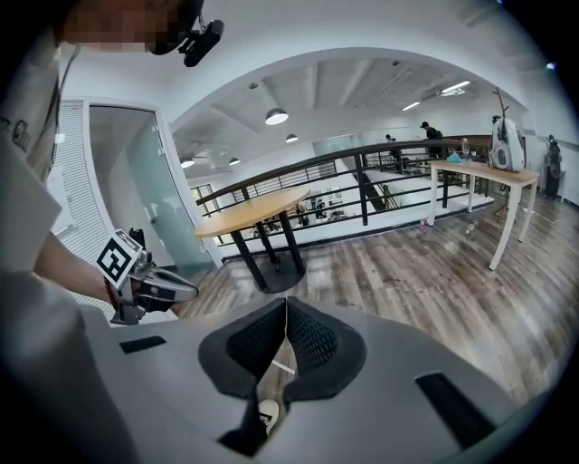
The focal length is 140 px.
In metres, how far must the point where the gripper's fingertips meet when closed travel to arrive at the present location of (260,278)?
1.198

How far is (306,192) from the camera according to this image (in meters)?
0.885

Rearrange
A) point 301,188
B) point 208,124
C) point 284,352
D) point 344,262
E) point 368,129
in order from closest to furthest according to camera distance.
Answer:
point 284,352 → point 301,188 → point 344,262 → point 208,124 → point 368,129

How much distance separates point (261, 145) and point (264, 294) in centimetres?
641.8

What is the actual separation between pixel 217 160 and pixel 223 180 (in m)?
1.875

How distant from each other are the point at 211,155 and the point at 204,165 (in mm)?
560

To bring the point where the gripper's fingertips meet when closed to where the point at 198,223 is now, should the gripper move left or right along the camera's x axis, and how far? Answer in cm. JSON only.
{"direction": "left", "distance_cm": 119.0}

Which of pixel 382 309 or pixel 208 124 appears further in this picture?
pixel 208 124

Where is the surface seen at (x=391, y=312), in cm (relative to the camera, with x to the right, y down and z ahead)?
(66.1, 52.9, 68.0)

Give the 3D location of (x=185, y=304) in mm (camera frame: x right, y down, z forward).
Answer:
(-1182, 867, 1250)

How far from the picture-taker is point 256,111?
4040mm

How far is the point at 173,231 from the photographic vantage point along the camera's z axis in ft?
5.512

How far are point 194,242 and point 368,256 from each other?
2157 mm

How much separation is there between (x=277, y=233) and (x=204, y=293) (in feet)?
4.102

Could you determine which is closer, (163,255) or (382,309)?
(382,309)

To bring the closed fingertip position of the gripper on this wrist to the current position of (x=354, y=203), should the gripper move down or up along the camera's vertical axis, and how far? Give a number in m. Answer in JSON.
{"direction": "up", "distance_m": 0.366}

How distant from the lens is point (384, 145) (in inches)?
46.52

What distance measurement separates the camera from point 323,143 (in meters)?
5.691

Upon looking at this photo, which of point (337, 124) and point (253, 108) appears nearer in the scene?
point (253, 108)

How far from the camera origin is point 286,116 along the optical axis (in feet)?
8.197

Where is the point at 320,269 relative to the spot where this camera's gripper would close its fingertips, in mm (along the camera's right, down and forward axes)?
(318, 328, 1163)

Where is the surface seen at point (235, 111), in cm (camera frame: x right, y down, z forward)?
(-176.2, -397.7, 357.3)

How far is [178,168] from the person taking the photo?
1405 millimetres

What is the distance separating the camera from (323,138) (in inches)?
217.59

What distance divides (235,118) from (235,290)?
18.121 feet

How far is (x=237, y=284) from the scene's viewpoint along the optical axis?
1406 millimetres

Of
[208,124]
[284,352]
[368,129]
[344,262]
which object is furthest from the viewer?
[368,129]
